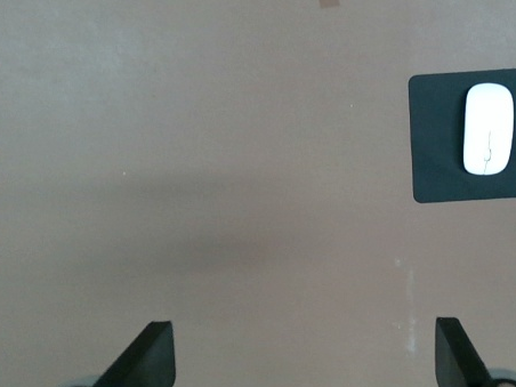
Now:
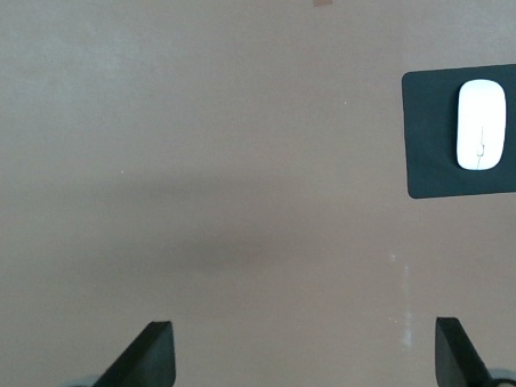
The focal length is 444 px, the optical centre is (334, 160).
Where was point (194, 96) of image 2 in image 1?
[198, 97]
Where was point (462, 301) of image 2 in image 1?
[467, 306]
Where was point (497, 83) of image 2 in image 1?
[504, 87]
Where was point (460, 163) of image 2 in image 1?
[466, 168]
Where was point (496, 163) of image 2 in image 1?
[502, 168]
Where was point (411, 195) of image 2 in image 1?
[416, 199]
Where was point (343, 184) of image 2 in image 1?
[347, 187]
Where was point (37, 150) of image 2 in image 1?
[38, 150]
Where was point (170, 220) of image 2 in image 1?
[172, 222]
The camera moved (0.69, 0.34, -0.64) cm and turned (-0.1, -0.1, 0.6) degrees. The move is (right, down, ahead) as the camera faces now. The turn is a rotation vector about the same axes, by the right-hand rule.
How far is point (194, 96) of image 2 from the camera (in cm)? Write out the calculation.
In image 1: (198, 97)
Lens distortion: small
With the camera's turn undone = (198, 97) rotated by (0.1, 0.1, -0.6) degrees = (198, 98)
Shift in x = 198 − 194 = 4 px, too small to triangulate
Depth ≈ 56.4 cm
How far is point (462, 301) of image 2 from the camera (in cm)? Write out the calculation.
In image 1: (467, 306)
Lens distortion: small
With the camera's turn undone = (467, 306) rotated by (0.1, 0.1, -0.6) degrees = (469, 304)
Shift in x = 469 − 462 = 7 px, too small to triangulate
Depth ≈ 60.0 cm
